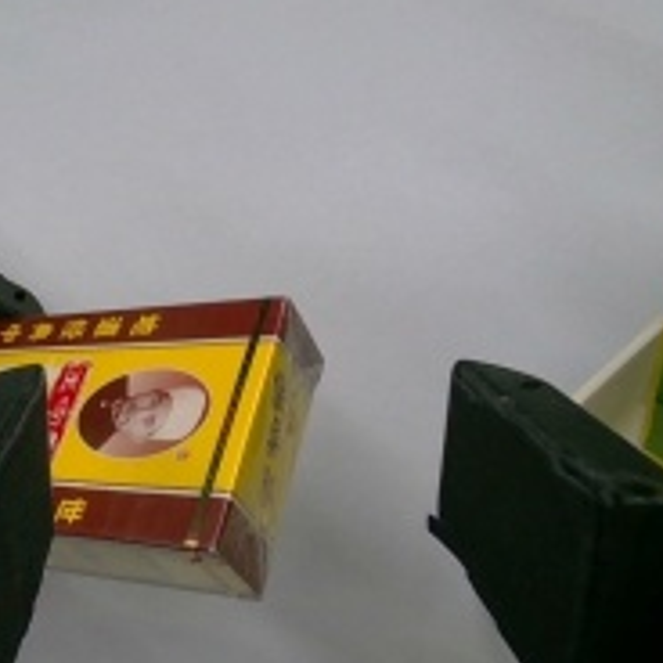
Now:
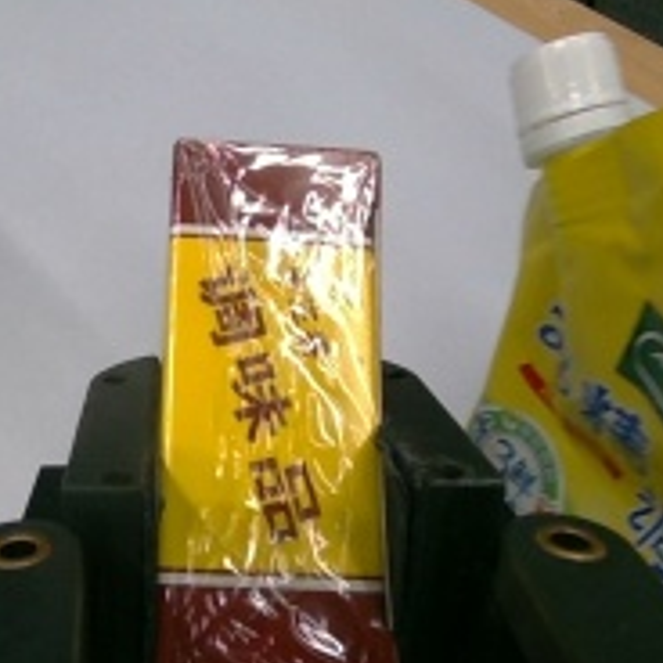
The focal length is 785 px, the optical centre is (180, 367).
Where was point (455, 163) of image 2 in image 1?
[572, 78]
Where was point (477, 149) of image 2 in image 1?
[594, 61]
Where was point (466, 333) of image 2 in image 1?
[628, 240]
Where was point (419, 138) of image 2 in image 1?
[525, 60]
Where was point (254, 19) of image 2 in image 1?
out of view
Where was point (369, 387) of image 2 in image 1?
moved
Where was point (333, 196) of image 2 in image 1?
moved
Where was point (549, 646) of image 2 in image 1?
on the gripper
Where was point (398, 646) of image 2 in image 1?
on the gripper
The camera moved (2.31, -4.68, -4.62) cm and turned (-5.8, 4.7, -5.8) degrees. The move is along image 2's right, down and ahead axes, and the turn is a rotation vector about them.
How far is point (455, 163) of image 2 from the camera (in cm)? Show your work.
In image 1: (572, 78)
Lens distortion: small
Corrected for the turn = (572, 78) rotated by (5.8, -4.7, 5.8) degrees = (539, 36)
Shift in y = 36 - 163 = -127 px
Pixels from centre = 36 - 367 = -331 px
Depth = (focal length * move down - pixels from centre * move ahead) / shift = (785 * (-4.68) - (-331) * (-4.62)) / (-127) = (-3673.8 - 1529.22) / (-127) = -5203.02 / (-127) = 41.0 cm
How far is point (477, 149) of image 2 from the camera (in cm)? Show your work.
In image 1: (594, 61)
Lens distortion: small
Corrected for the turn = (594, 61) rotated by (5.8, -4.7, 5.8) degrees = (563, 22)
Shift in y = 22 - 149 = -127 px
Pixels from centre = 22 - 367 = -345 px
Depth = (focal length * move down - pixels from centre * move ahead) / shift = (785 * (-4.68) - (-345) * (-4.62)) / (-127) = (-3673.8 - 1593.9) / (-127) = -5267.7 / (-127) = 41.5 cm
